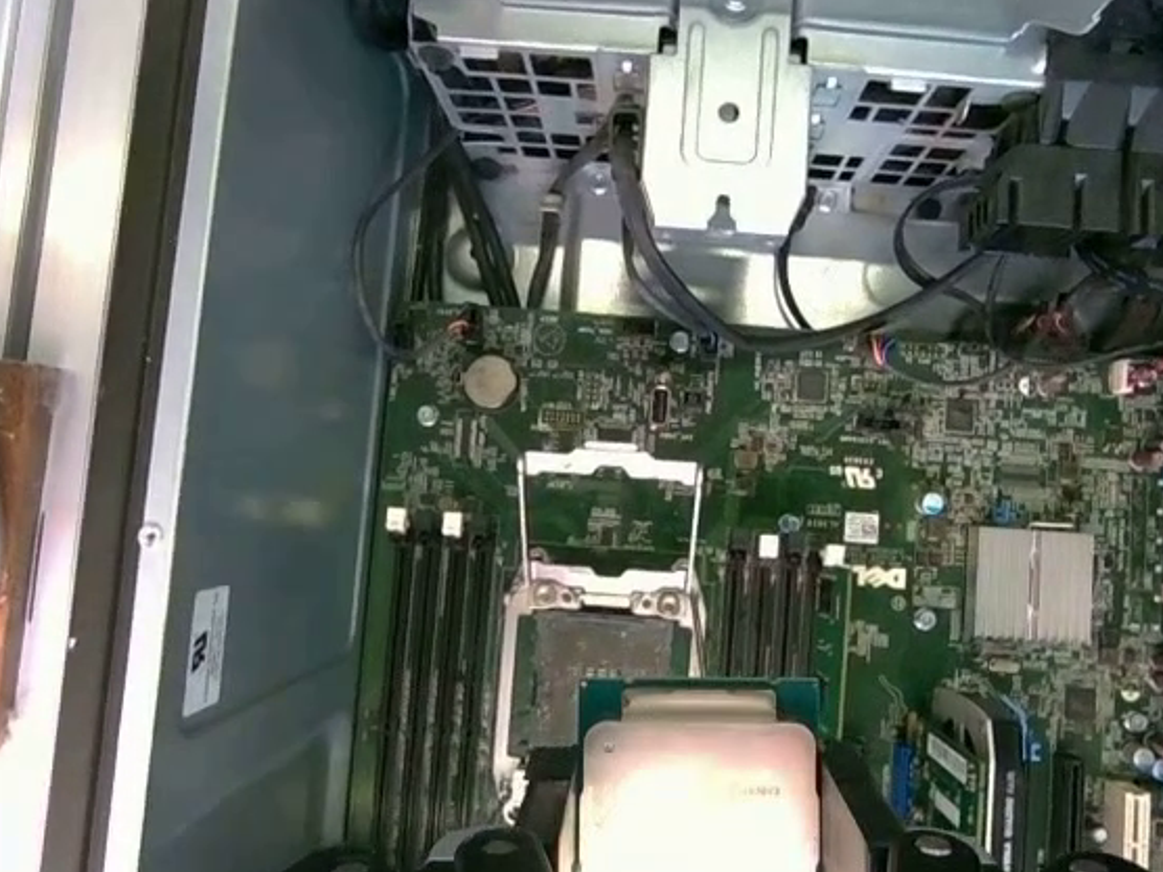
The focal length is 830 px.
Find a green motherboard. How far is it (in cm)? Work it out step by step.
Pixel: (848, 517)
Edges: (368, 587), (1157, 585)
Size in the image = √((1157 - 368)² + (587 - 585)²) = 789 px
Physical size ≈ 30.0 cm
Depth = focal length · physical size / size in the image = 830 · 30.0 / 789 = 31.6 cm
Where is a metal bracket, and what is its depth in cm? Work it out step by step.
Pixel: (726, 116)
Edges: (650, 96), (808, 107)
Size in the image = √((808 - 650)² + (107 - 96)²) = 158 px
Physical size ≈ 4.7 cm
Depth = focal length · physical size / size in the image = 830 · 4.7 / 158 = 24.7 cm
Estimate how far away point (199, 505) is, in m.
0.193
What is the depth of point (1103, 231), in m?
0.248
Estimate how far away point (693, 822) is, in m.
0.145
